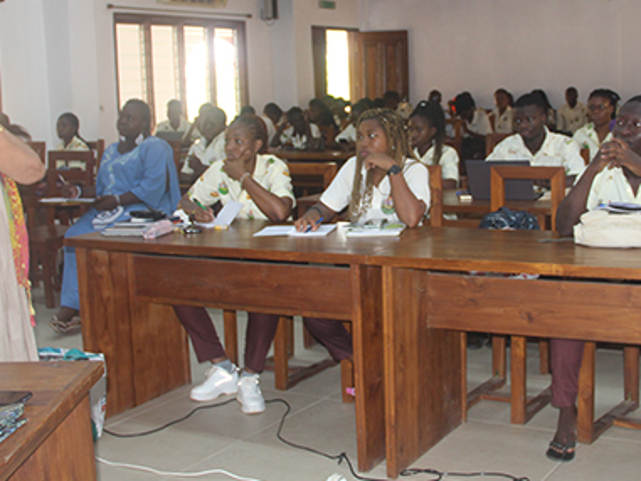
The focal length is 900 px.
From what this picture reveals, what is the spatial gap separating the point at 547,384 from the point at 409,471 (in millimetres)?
1158

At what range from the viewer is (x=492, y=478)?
9.81 feet

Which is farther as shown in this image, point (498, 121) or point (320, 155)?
point (498, 121)

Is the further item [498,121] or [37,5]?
[498,121]

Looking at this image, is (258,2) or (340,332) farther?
(258,2)

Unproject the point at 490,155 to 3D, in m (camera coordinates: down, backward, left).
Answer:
(-0.54, -5.64, -1.08)

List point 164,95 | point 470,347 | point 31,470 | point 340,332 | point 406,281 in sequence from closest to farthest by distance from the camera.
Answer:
point 31,470 → point 406,281 → point 340,332 → point 470,347 → point 164,95

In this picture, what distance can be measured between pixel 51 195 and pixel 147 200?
193 cm

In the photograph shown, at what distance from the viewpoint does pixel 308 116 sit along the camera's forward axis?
9.81m

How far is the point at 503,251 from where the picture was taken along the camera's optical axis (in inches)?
114

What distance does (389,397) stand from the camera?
9.94ft

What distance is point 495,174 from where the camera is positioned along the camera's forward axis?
3761mm

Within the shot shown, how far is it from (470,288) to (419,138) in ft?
8.48

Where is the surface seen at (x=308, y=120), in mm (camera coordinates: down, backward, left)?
(-1314, -9853, 125)

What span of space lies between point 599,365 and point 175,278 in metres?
2.00

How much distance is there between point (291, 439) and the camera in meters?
3.46

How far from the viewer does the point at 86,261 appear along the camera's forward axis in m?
3.82

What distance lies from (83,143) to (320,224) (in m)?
4.89

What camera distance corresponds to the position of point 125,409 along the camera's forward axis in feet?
12.9

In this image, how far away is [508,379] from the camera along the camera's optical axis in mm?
4075

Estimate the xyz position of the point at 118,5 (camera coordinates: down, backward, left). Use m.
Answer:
(-2.59, -10.07, 2.22)

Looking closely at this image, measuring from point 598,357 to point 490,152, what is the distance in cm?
187

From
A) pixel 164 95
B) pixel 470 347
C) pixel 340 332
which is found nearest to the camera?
pixel 340 332
